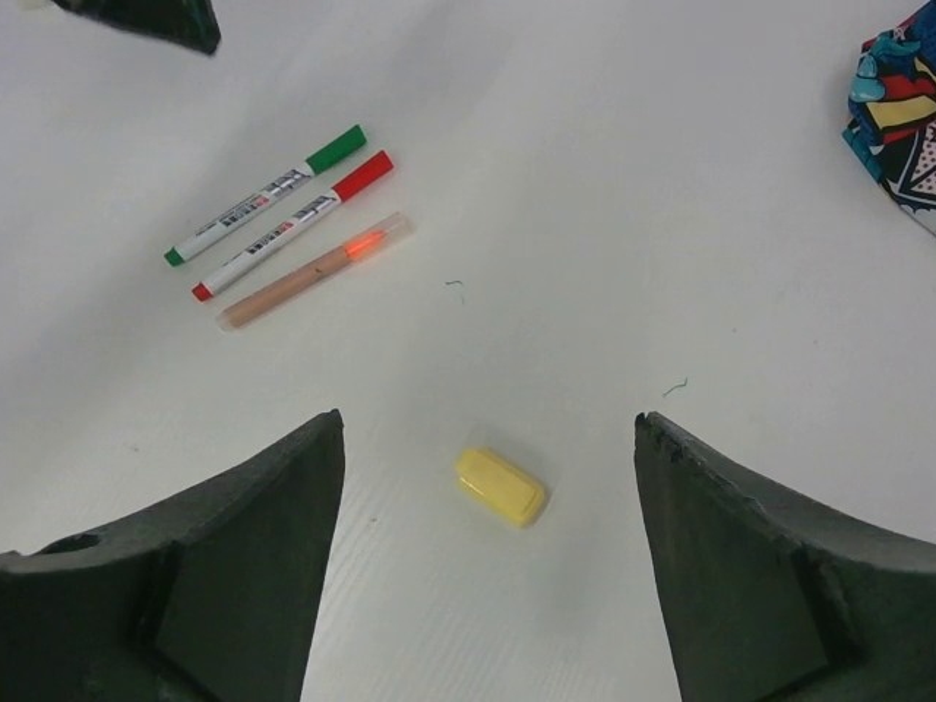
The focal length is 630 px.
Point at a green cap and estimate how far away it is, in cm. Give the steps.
Pixel: (353, 139)
Opposite edges: (311, 167), (362, 133)
Size in the image = sqrt((362 - 311)^2 + (167 - 133)^2) = 61 px
Actual size ≈ 3.8 cm
Depth = focal length * actual size / size in the image = 630 * 3.8 / 61 = 39.2 cm
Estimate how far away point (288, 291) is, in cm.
35.5
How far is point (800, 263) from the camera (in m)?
0.36
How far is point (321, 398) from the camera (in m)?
0.34
